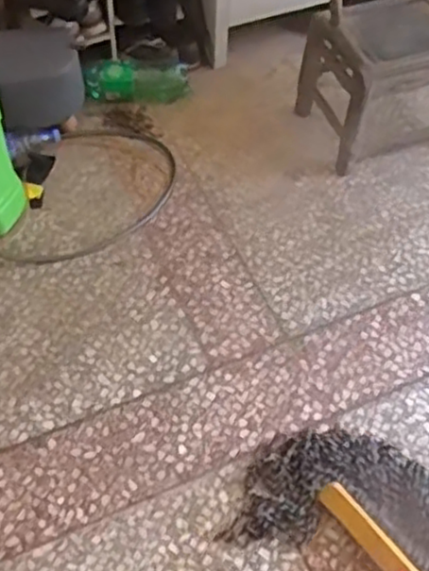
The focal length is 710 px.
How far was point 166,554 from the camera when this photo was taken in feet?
3.897

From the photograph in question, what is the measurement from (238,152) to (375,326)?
0.532 m

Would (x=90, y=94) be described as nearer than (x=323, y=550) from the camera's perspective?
No

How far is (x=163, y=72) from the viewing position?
1722 millimetres

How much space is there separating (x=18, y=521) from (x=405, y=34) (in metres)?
1.273

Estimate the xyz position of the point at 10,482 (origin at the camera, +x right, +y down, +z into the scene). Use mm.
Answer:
(-348, 335, 1241)

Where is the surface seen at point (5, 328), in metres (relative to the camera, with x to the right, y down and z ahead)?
(-0.408, 0.084, 1.393)

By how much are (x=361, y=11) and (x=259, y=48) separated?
301 millimetres

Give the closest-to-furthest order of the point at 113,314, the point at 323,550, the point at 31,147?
1. the point at 323,550
2. the point at 113,314
3. the point at 31,147

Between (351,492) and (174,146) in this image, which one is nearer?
(351,492)

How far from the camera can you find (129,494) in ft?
4.056

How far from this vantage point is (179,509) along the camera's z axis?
1226mm

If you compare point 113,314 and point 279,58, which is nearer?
point 113,314

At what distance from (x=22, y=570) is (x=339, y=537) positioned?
512mm

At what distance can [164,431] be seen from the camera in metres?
1.300

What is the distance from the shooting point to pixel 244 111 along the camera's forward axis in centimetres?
173.7

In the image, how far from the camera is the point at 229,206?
1.582m

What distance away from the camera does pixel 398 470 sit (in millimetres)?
1233

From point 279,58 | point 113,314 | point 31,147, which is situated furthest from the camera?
point 279,58

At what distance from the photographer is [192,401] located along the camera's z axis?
133.4 centimetres

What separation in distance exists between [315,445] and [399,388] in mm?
221

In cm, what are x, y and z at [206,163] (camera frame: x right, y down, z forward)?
(-1.9, -28.5, 164.8)

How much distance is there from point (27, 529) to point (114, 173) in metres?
0.776
